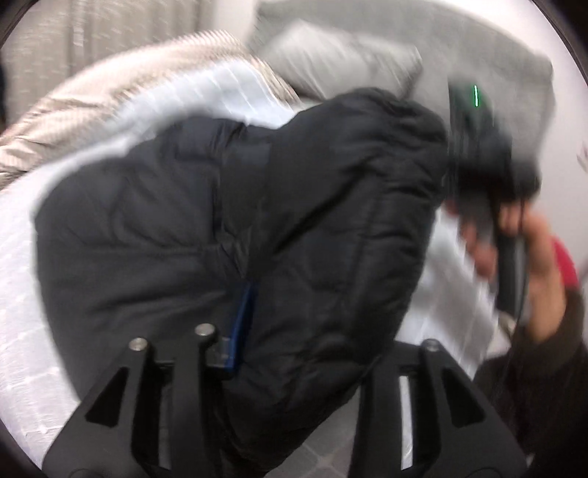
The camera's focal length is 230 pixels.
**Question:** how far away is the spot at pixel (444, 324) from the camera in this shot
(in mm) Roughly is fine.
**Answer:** ~265 mm

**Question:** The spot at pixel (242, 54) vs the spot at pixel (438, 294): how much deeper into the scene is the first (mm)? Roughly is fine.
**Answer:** ~403 mm

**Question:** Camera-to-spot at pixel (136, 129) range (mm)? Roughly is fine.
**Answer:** ~501 mm

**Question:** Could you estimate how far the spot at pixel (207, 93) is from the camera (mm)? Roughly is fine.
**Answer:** ~584 mm

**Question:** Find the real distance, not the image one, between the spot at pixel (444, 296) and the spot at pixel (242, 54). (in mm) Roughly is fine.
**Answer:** ~1037 mm

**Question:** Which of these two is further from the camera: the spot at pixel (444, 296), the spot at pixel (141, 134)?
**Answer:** the spot at pixel (141, 134)

